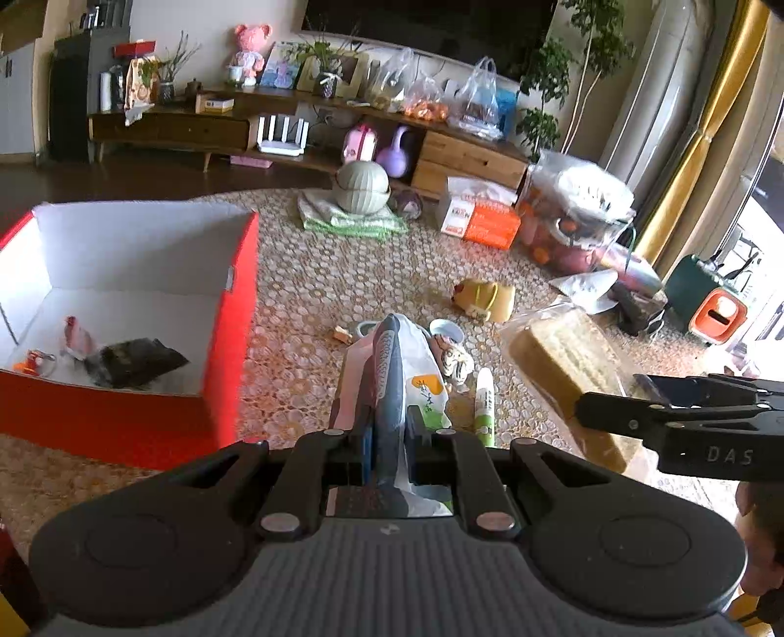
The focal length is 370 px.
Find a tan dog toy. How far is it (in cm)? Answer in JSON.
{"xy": [485, 302], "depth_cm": 41.3}
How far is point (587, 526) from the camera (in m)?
0.05
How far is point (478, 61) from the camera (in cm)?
137.9
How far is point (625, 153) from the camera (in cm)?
133.0
